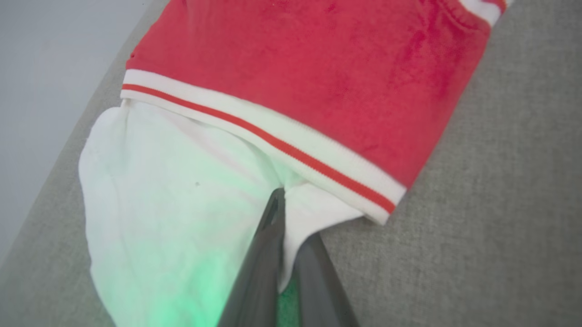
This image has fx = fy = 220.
Could you estimate how far point (x=64, y=52) is from the camera?
=> Roughly 28 cm from the viewpoint.
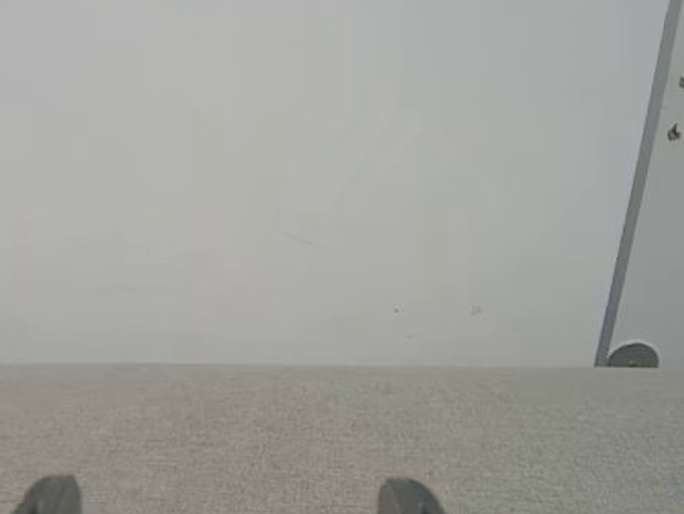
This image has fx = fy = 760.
Could you estimate how far point (x=358, y=34) is from the camera?
=> Roughly 57 cm from the viewpoint.
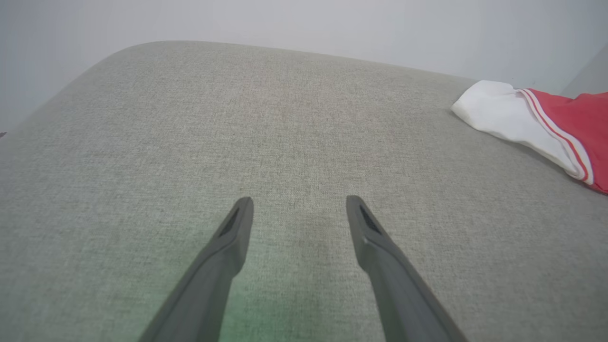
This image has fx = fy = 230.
Could you estimate how far point (x=128, y=162) is from the camera?
=> Roughly 16 cm from the viewpoint.
